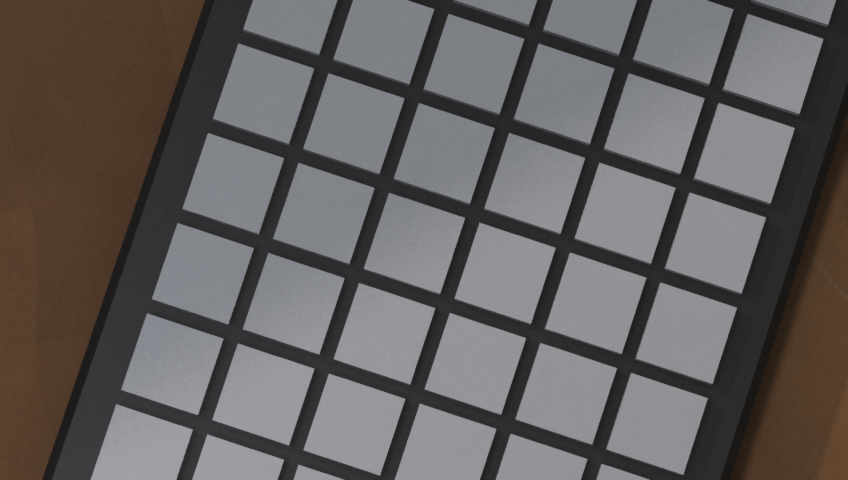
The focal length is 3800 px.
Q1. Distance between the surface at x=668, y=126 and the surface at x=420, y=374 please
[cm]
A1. 7.0

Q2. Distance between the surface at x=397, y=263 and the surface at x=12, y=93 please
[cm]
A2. 8.8

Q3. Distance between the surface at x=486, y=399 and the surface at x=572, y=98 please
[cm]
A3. 6.3

